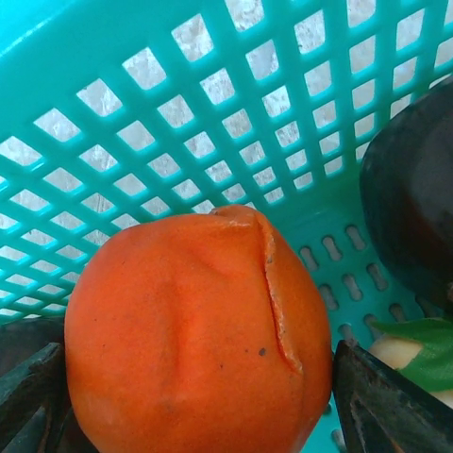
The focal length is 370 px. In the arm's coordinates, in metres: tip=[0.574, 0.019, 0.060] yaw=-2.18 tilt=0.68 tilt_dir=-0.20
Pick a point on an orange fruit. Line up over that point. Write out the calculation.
Orange fruit: at (198, 340)
Going straight down, the gripper lands at: (200, 361)
Error right in the picture: about 0.005 m
Error up in the picture: about 0.007 m
Picture right, in the arm's axes = (cos(yaw), sin(yaw)) = (cos(-2.18), sin(-2.18)) = (-0.572, -0.820)
Picture up, in the arm's axes = (-sin(yaw), cos(yaw)) = (0.820, -0.572)
Move = error right * picture right + error up * picture up = 0.005 * (-0.572, -0.820) + 0.007 * (0.820, -0.572) = (0.003, -0.008) m
Goal = tip + move = (0.574, 0.019) + (0.003, -0.008) = (0.577, 0.011) m
Length of the move = sqrt(0.003^2 + (-0.008)^2) = 0.009 m
Already lined up (within 0.02 m)? 0.009 < 0.02, so yes
